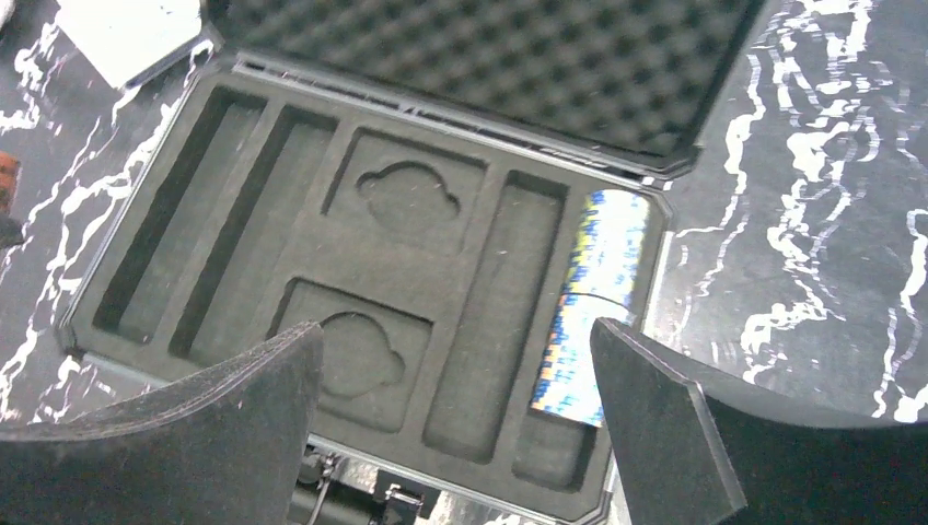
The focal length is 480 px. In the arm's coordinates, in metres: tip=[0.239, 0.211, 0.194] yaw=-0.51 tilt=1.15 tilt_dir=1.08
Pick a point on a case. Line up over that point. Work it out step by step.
Case: pixel (401, 133)
Spot straight below the gripper: (466, 364)
Gap right in the image ≈ -0.041 m
Gap up in the image ≈ 0.145 m
Image right, in the arm's axes = (cos(yaw), sin(yaw)) = (cos(-0.51), sin(-0.51)) = (0.873, -0.488)
Image up, in the arm's axes = (-sin(yaw), cos(yaw)) = (0.488, 0.873)
Move = gap right × image right + gap up × image up = -0.041 × (0.873, -0.488) + 0.145 × (0.488, 0.873) = (0.035, 0.147) m
Target = tip + move = (0.239, 0.211) + (0.035, 0.147) = (0.274, 0.358) m
Length of the move = √(0.035² + 0.147²) = 0.151 m
Lined up already (within 0.02 m)? 0.151 ≥ 0.02, so no
